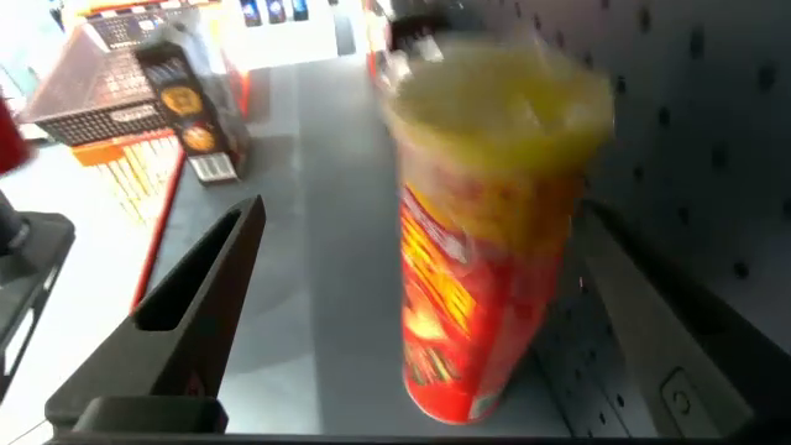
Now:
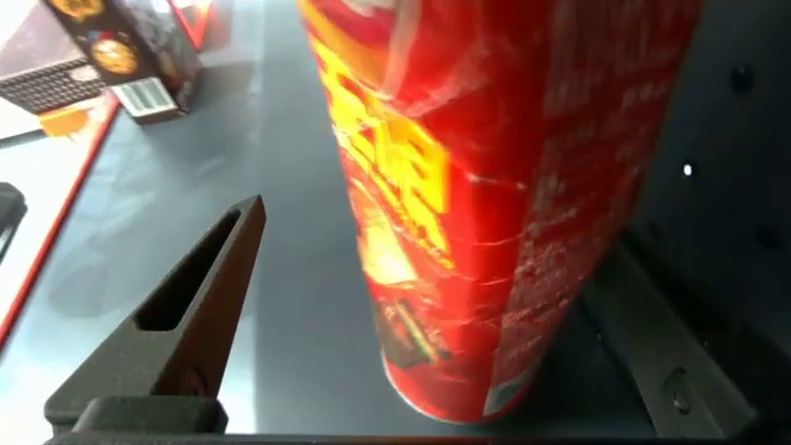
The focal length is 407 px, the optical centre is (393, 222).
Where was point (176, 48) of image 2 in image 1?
[238, 129]
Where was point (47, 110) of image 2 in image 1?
[83, 143]
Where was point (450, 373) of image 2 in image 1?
[454, 389]
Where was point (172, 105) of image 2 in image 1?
[232, 173]
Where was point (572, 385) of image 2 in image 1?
[523, 404]
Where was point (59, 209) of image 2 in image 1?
[148, 254]
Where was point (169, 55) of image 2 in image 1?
[235, 136]
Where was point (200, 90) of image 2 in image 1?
[251, 160]
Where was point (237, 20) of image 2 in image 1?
[275, 94]
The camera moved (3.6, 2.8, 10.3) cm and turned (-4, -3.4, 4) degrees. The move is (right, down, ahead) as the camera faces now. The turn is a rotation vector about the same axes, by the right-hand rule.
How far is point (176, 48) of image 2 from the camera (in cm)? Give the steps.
Same point in image 1: (238, 129)
Lens distortion: small
Without the rotation = (238, 129) rotated by (4, 3.4, -4) degrees = (256, 111)
Disparity in x = 256 − 176 = 80 px
Pixels from centre = 256 − 393 = -137 px
Depth = (focal length × move right − pixels from centre × move ahead) ÷ disparity = (407 × 3.6 − (-137) × 10.3) ÷ 80 = (1465.2 − (-1411.1)) ÷ 80 = 2876.3 ÷ 80 = 36.0 cm
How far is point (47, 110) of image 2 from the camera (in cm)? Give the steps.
Same point in image 1: (83, 143)
Lens distortion: small
Without the rotation = (83, 143) rotated by (4, 3.4, -4) degrees = (110, 138)
Disparity in x = 110 − 47 = 63 px
Pixels from centre = 110 − 393 = -283 px
Depth = (focal length × move right − pixels from centre × move ahead) ÷ disparity = (407 × 3.6 − (-283) × 10.3) ÷ 63 = (1465.2 − (-2914.9)) ÷ 63 = 4380.1 ÷ 63 = 69.5 cm
